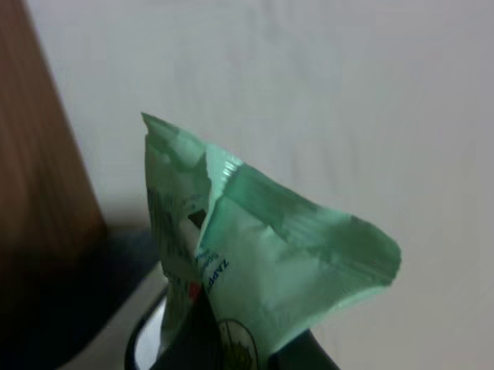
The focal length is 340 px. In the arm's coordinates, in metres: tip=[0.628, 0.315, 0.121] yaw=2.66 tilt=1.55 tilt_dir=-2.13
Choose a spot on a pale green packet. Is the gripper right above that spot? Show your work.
Pale green packet: at (284, 258)
Where the gripper would land: left of the picture
Error right in the picture: about -0.021 m, after correcting for the viewing angle (in raw pixels, the point is right of the landing spot)
Error up in the picture: about -0.008 m
Picture right, in the arm's axes = (cos(yaw), sin(yaw)) = (cos(2.66), sin(2.66)) = (-0.886, 0.463)
Picture up, in the arm's axes = (-sin(yaw), cos(yaw)) = (-0.463, -0.886)
Move = error right * picture right + error up * picture up = -0.021 * (-0.886, 0.463) + (-0.008) * (-0.463, -0.886) = (0.022, -0.003) m
Goal = tip + move = (0.628, 0.315) + (0.022, -0.003) = (0.650, 0.312) m
Distance to move = sqrt(0.022^2 + (-0.003)^2) = 0.022 m
Lined up (within 0.02 m)? 0.022 >= 0.02, so no
